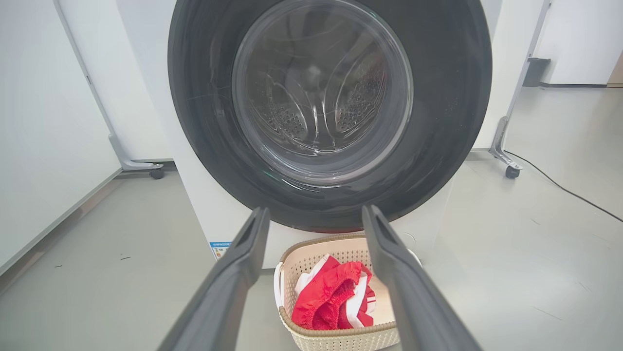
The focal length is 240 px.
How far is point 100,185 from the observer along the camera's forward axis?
0.965 meters

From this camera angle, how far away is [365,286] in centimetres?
45.1

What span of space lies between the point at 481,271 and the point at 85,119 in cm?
144.9

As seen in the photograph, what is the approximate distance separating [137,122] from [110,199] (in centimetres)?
35.0

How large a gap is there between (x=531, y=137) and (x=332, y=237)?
1554 mm

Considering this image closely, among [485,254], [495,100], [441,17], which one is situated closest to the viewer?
[441,17]

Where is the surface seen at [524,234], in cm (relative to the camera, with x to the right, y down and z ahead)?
(67.5, 19.3, 73.5)

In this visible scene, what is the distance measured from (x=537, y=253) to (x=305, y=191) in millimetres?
722

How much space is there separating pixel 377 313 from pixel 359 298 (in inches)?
5.47

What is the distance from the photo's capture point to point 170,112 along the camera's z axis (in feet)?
1.375

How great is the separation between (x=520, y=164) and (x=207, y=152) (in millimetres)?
1364

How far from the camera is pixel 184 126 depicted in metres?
0.400

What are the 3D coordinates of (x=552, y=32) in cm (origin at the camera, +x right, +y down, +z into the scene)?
(252.2, -148.5, 232.5)

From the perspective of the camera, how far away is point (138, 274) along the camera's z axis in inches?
26.28

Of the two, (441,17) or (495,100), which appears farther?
(495,100)

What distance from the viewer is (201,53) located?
13.85 inches

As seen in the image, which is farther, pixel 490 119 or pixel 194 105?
pixel 490 119

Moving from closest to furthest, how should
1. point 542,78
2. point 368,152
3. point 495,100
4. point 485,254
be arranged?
point 368,152
point 485,254
point 495,100
point 542,78

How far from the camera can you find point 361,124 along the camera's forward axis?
0.475m

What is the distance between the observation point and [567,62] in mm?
2384

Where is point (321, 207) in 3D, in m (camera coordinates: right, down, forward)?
(0.021, 0.069, 0.473)

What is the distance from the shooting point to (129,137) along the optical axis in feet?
3.404
